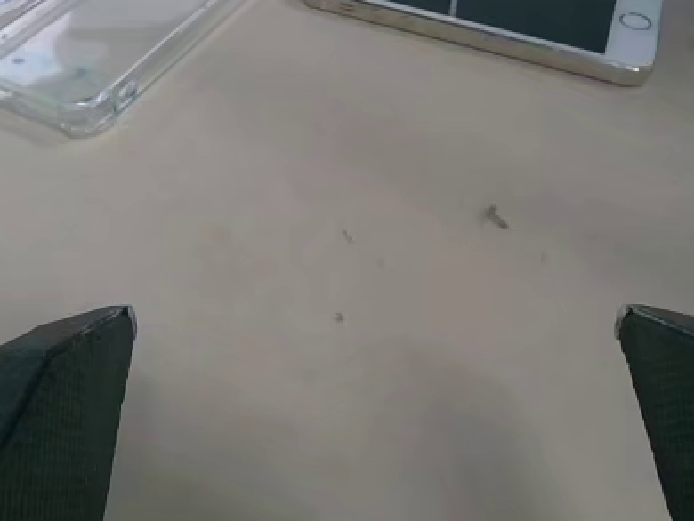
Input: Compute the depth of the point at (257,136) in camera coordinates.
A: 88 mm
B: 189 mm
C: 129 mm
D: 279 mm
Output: B: 189 mm
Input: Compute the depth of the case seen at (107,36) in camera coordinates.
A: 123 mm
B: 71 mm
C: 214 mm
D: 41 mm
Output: C: 214 mm
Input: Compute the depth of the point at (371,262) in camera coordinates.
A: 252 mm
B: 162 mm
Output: B: 162 mm
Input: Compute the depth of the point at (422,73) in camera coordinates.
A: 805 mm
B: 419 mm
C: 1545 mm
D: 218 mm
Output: D: 218 mm
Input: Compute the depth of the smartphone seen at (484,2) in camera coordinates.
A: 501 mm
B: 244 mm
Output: B: 244 mm
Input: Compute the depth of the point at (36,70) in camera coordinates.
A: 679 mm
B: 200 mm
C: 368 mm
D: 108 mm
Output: B: 200 mm
